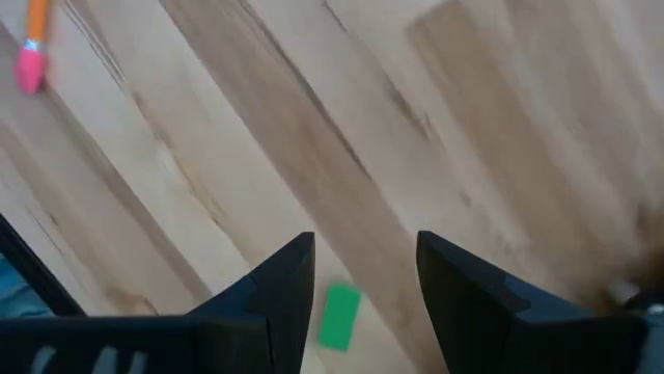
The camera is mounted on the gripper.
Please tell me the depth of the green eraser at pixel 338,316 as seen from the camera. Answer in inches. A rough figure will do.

8

